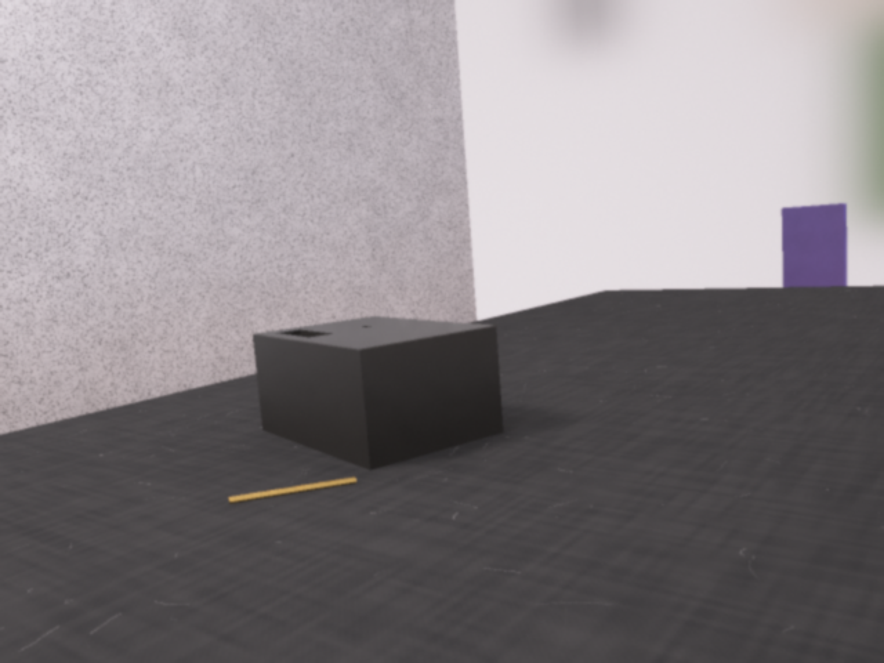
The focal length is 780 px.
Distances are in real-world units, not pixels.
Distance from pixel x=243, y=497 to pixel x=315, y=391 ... 8.2 cm
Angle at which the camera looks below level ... 7°
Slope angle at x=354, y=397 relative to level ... 90°
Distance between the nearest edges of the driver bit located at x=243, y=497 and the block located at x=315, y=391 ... 1.7 cm
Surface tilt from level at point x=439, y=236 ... 90°
